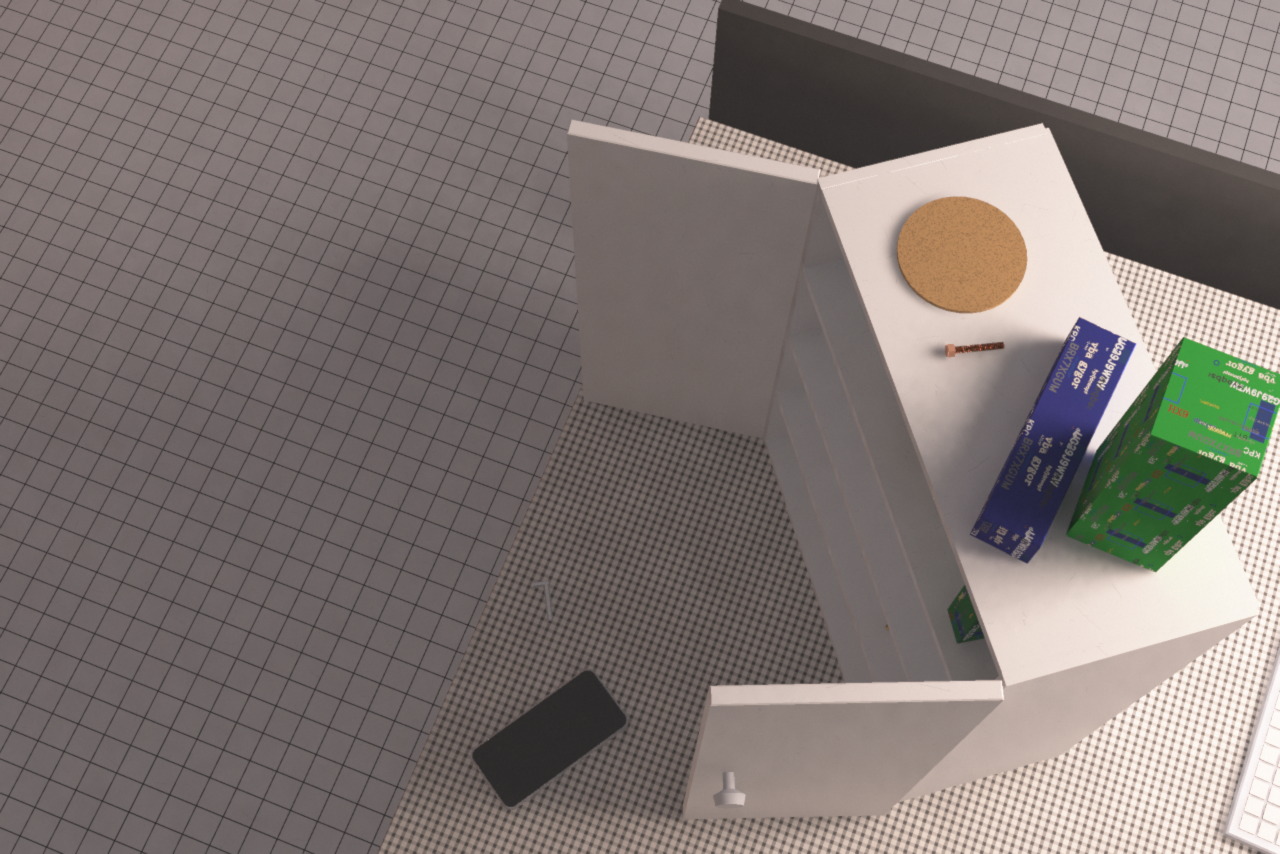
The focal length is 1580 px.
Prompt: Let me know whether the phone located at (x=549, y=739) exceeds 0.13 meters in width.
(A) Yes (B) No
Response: B

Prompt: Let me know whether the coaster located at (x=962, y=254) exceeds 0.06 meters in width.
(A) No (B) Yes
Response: B

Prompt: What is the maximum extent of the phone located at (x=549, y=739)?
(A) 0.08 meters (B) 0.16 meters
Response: B

